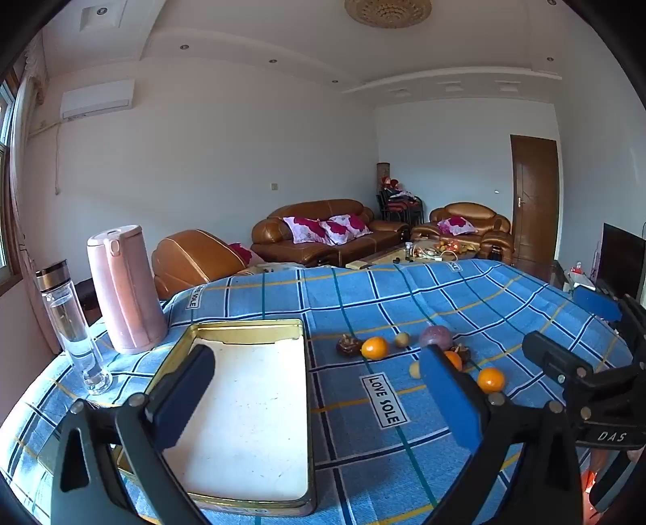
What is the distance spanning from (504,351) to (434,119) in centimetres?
460.6

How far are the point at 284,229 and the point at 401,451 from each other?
2.588m

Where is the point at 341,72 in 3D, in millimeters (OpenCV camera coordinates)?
(371, -2982, 2676)

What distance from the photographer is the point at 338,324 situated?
1.468 feet

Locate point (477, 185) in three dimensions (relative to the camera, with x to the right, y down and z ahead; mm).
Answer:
(2688, -1521, 3267)

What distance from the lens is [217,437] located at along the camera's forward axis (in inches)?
8.65

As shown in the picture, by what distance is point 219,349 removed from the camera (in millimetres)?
380

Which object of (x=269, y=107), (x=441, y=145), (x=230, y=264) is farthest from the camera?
(x=441, y=145)

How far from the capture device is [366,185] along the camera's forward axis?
13.684ft

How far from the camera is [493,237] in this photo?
2.693 metres

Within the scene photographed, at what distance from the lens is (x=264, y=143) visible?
268.6cm

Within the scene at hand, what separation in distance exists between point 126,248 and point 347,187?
3866 mm

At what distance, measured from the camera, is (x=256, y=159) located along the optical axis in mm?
2670

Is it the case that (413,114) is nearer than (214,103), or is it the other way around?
(214,103)

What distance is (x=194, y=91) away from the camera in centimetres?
187.9

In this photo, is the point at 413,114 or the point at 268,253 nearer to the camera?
the point at 268,253

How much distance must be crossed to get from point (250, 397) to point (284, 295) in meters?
0.255

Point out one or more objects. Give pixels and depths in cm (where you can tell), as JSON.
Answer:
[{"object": "cloth", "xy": [362, 299], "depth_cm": 50.1}, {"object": "pink jug", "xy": [125, 289], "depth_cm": 30.0}, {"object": "glass bottle", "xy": [74, 327]}, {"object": "tin", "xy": [246, 323], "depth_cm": 38.8}]
